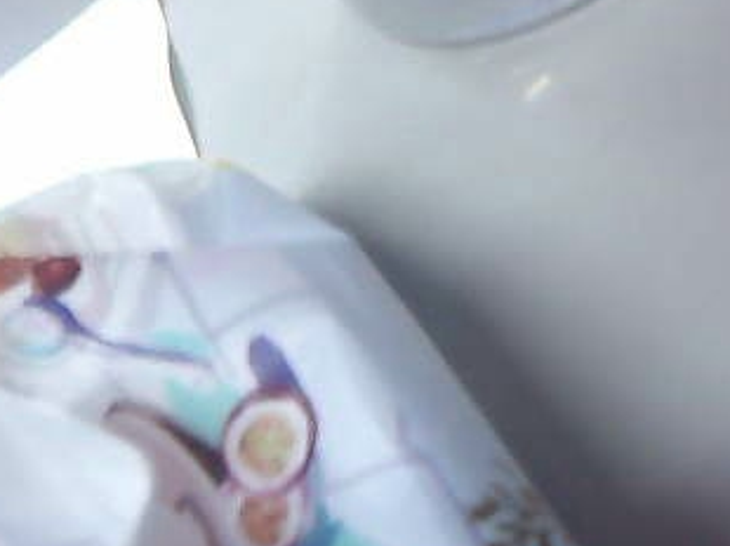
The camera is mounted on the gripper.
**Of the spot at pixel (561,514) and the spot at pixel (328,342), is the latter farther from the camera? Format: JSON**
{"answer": false}

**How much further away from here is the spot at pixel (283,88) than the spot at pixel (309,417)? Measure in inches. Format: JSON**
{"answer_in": 4.5}

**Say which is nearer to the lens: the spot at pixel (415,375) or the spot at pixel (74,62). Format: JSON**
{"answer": "spot at pixel (415,375)"}

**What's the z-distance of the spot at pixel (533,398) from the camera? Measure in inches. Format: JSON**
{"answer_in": 6.8}

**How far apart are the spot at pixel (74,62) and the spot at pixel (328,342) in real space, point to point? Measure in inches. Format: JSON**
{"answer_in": 7.4}

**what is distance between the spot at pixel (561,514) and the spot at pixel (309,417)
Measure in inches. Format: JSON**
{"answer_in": 2.0}

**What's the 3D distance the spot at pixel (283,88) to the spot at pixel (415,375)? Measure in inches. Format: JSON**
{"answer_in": 4.8}

